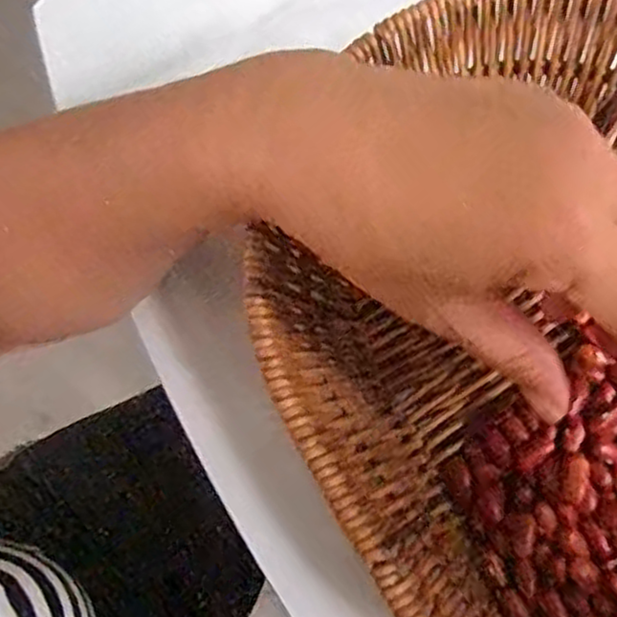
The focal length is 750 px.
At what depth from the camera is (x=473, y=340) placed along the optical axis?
20.8 centimetres

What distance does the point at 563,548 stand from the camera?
0.230 meters

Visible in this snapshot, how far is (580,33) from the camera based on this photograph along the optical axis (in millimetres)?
259

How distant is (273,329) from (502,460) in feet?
0.306

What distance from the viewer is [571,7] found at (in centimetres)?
25.2

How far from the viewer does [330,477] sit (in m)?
0.210

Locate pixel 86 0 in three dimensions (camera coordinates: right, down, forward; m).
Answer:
(-0.103, -0.147, 0.366)

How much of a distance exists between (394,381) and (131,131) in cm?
12.6

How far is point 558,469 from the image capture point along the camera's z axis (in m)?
0.242

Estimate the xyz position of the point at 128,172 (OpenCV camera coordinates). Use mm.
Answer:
(-51, -40, 226)

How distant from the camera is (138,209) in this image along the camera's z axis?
23.2 centimetres

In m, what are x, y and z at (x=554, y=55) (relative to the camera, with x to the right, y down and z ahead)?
(0.092, -0.094, 0.266)

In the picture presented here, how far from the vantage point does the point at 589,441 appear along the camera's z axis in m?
0.242

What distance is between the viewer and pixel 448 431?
266 millimetres

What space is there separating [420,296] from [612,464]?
103 millimetres
